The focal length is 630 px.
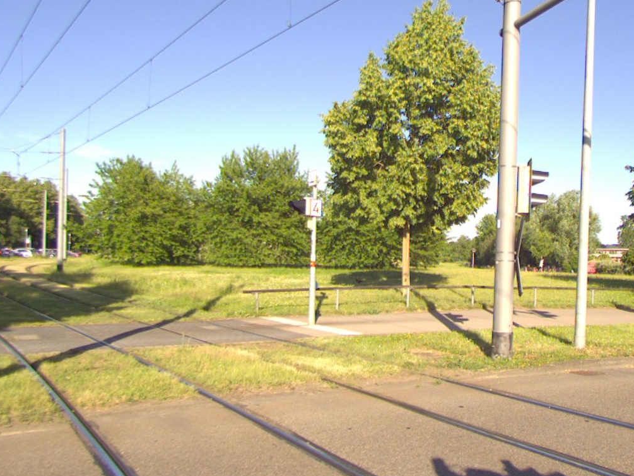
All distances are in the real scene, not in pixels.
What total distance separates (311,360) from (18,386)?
3754 millimetres

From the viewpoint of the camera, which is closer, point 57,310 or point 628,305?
point 57,310

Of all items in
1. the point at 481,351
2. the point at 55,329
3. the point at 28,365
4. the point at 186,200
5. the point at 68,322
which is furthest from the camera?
the point at 186,200

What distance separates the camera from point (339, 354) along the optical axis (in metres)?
10.1

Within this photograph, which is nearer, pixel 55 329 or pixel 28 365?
pixel 28 365

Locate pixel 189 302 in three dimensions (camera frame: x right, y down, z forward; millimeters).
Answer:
(-3876, 1909, 19723)

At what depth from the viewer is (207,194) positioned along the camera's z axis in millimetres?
50767

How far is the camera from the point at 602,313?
1768cm

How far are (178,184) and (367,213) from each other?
3110 cm

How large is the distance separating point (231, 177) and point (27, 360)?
44715mm

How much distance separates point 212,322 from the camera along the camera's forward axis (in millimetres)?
14820

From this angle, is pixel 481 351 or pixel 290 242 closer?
pixel 481 351

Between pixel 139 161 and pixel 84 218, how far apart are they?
22.0 ft

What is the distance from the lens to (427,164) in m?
21.2

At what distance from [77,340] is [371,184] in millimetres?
11948

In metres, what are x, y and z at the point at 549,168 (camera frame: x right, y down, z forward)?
(3.79, -1.09, 9.97)

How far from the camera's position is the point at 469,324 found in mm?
14717

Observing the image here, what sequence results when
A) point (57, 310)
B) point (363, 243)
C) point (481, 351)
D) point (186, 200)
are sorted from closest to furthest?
1. point (481, 351)
2. point (57, 310)
3. point (363, 243)
4. point (186, 200)

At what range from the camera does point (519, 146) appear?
10068 mm

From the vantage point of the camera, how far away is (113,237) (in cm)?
4903

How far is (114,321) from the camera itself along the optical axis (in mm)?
14720

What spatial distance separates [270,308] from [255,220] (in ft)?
102

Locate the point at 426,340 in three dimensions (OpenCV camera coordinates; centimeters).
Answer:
(207, 186, 1163)
